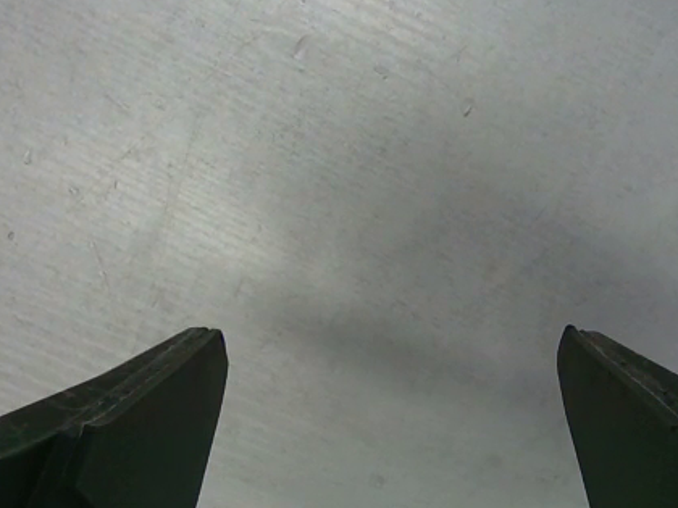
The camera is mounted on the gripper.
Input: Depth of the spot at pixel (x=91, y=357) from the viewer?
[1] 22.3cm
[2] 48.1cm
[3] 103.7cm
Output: [1]
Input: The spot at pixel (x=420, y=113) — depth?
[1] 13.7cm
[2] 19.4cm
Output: [2]
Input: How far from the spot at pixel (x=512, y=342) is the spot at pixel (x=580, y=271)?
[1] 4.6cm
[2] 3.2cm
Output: [2]
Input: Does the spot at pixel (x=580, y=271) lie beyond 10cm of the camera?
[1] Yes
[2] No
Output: [1]
